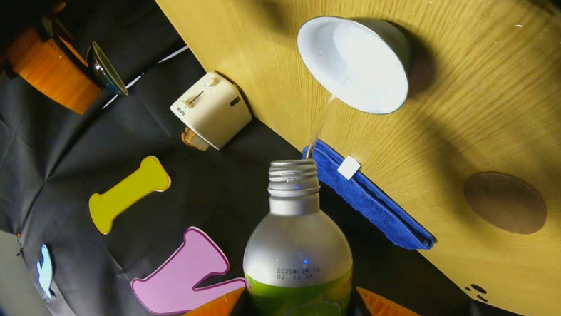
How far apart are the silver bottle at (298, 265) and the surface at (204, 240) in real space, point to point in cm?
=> about 40.4 centimeters
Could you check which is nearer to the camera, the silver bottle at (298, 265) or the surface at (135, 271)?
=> the silver bottle at (298, 265)
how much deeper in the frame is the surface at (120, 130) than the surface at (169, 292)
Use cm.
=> about 16.9 centimeters
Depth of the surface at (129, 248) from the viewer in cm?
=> about 43.4 centimeters
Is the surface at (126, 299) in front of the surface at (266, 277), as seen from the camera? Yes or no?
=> no
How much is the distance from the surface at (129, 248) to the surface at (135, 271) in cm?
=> about 6.6 centimeters
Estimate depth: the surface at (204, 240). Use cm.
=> about 43.0 centimeters
